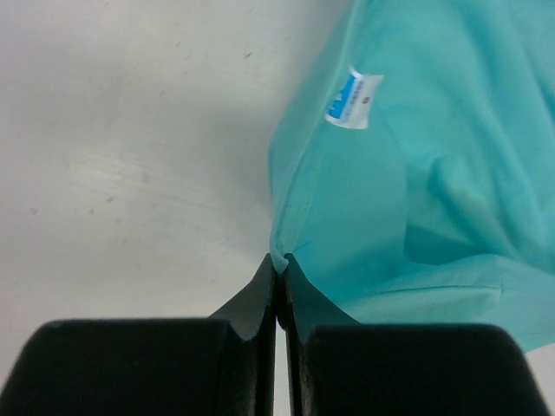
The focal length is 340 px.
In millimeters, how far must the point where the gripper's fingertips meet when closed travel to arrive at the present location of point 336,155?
108

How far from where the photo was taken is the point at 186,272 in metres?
0.257

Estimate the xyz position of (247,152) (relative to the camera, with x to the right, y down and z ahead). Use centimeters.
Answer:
(-2.6, -4.3, 23.7)

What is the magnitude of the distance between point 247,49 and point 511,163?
0.203 m

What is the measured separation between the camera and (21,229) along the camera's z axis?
0.232 metres

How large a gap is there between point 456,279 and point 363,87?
157 millimetres

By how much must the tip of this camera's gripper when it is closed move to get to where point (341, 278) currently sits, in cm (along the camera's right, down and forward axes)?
(4.2, 2.9, 9.7)

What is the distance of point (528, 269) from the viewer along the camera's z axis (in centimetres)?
27.0

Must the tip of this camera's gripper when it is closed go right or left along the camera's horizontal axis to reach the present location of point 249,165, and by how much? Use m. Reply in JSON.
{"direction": "left", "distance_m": 0.023}

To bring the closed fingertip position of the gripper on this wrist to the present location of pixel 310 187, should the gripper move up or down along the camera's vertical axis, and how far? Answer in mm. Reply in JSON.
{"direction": "up", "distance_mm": 35}

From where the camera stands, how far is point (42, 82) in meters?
0.208

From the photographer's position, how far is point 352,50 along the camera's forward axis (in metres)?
0.216

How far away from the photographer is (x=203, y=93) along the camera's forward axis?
0.727 feet

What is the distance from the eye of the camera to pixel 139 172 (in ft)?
0.758

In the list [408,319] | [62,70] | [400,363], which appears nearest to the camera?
[400,363]

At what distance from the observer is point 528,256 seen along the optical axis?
0.271m

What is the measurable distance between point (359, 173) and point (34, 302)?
25.5 cm

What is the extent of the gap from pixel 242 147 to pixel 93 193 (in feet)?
0.349

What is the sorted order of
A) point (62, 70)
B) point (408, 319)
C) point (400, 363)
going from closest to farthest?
point (400, 363) → point (62, 70) → point (408, 319)

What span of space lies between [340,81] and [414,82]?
5.4cm

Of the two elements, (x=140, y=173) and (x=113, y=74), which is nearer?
(x=113, y=74)

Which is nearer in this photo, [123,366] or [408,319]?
[123,366]

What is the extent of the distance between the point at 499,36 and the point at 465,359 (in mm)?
258

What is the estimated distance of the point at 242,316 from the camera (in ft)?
0.273

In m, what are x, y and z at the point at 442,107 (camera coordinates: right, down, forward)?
(0.111, -0.074, 0.237)

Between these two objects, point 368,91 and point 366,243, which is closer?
point 368,91

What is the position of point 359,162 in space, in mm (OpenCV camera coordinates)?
(52, -36, 238)
